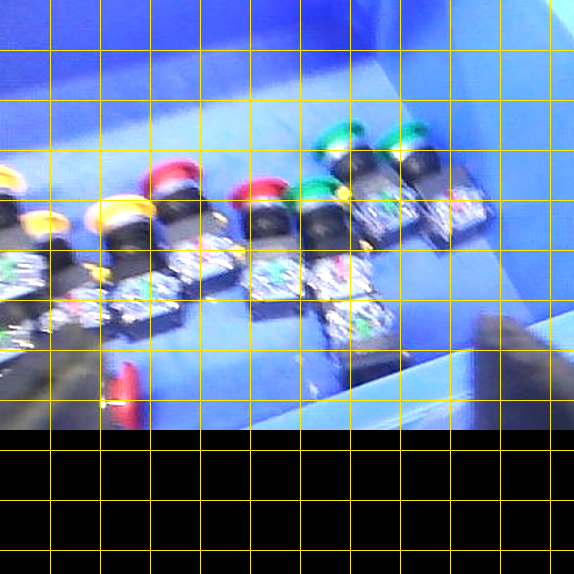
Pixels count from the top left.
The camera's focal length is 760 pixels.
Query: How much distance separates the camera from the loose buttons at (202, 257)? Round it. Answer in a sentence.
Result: The distance between the lens and the loose buttons at (202, 257) is 42 cm.
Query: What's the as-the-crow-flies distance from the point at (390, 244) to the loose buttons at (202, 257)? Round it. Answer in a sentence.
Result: The real-world distance between the point at (390, 244) and the loose buttons at (202, 257) is approximately 11 cm.
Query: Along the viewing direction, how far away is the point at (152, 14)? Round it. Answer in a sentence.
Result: The camera sees the point at (152, 14) at a depth of 49 cm.
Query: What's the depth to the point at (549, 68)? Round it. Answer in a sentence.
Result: From the viewpoint of this photo, the point at (549, 68) is 36 cm away.
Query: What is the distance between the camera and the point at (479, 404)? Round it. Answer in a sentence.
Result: The distance between the lens and the point at (479, 404) is 11 cm.
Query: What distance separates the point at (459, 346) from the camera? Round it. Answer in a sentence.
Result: Looking through the camera, the point at (459, 346) is about 43 cm away.
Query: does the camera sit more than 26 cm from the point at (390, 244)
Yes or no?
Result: yes
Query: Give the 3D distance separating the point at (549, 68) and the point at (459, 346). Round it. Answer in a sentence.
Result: The vector from the point at (549, 68) to the point at (459, 346) has a length of 16 cm.
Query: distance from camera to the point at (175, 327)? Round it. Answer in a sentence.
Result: The z-distance from the camera to the point at (175, 327) is 43 cm.
